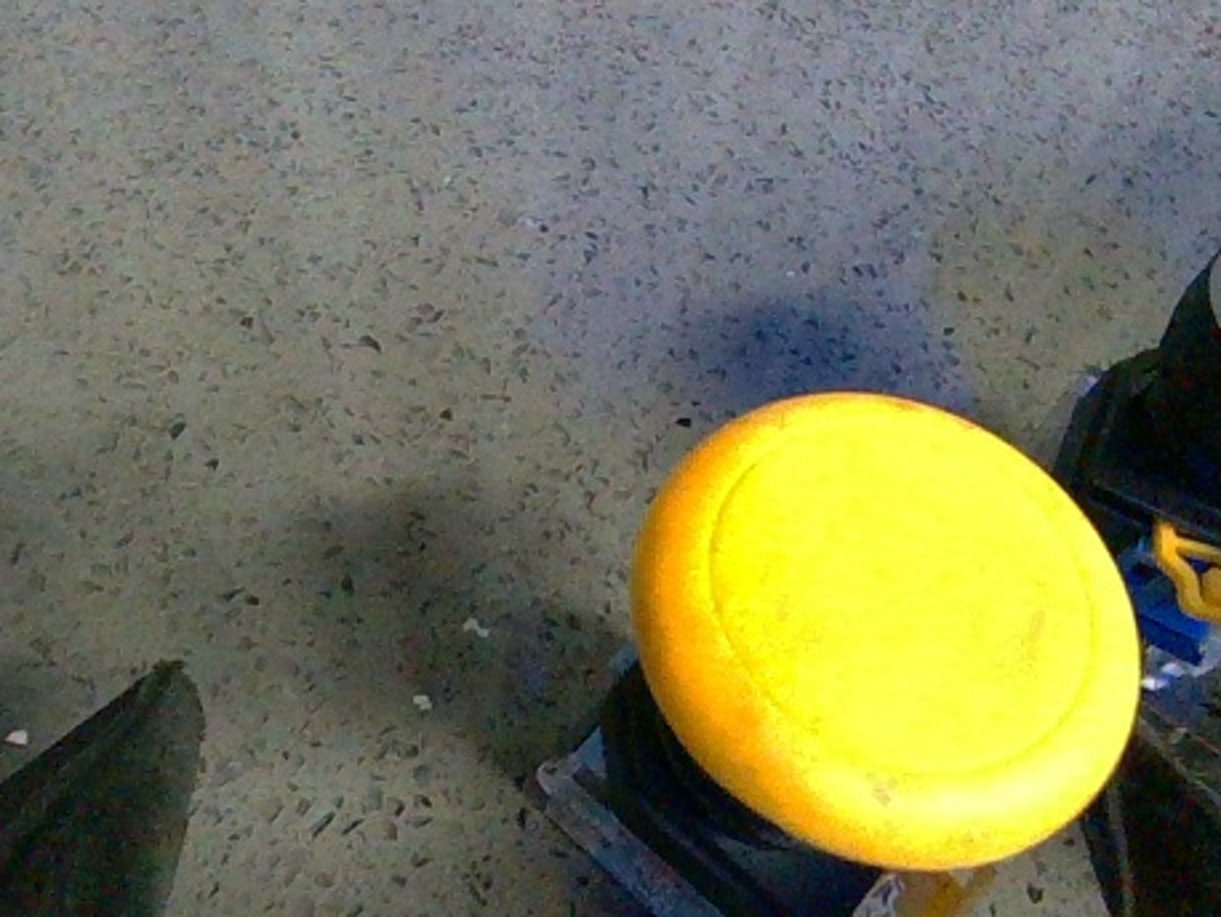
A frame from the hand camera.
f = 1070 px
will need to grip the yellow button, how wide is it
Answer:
Roughly 1.4 inches
